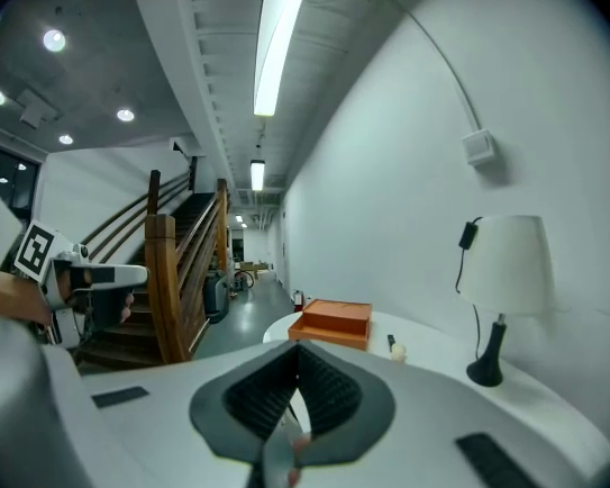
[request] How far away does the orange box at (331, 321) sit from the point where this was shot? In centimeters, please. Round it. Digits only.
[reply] 56
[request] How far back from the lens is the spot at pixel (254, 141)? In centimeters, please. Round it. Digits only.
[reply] 219
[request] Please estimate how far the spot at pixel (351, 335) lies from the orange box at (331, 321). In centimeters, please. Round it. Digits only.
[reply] 8
